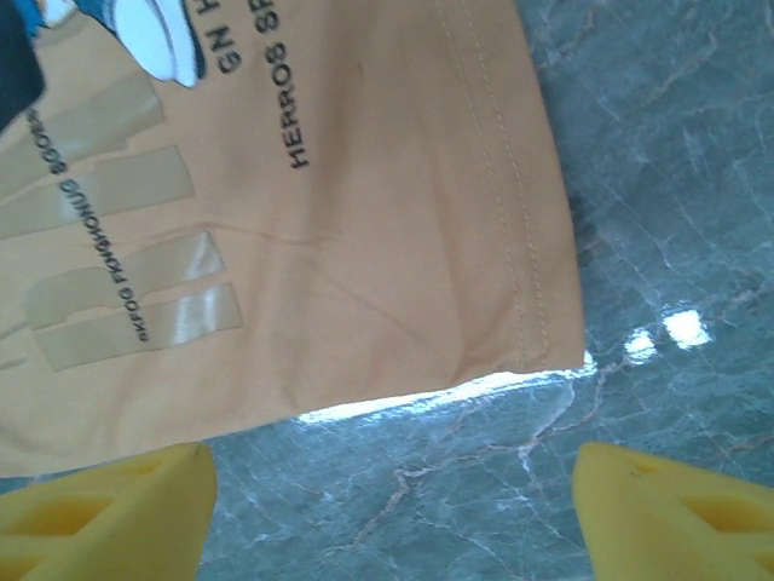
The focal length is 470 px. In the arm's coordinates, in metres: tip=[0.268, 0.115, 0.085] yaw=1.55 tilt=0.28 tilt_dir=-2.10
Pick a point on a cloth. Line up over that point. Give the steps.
Cloth: pixel (327, 224)
Where the gripper would land: (444, 327)
Error right in the picture ≈ -0.040 m
Error up in the picture ≈ 0.033 m
Picture right, in the arm's axes = (cos(yaw), sin(yaw)) = (cos(1.55), sin(1.55)) = (0.021, 1.000)
Picture up, in the arm's axes = (-sin(yaw), cos(yaw)) = (-1.000, 0.021)
Move = error right * picture right + error up * picture up = -0.040 * (0.021, 1.000) + 0.033 * (-1.000, 0.021) = (-0.034, -0.039) m
Goal = tip + move = (0.268, 0.115) + (-0.034, -0.039) = (0.234, 0.076) m
Length of the move = sqrt((-0.034)^2 + (-0.039)^2) = 0.052 m
Already lined up (within 0.02 m)? 0.052 >= 0.02, so no
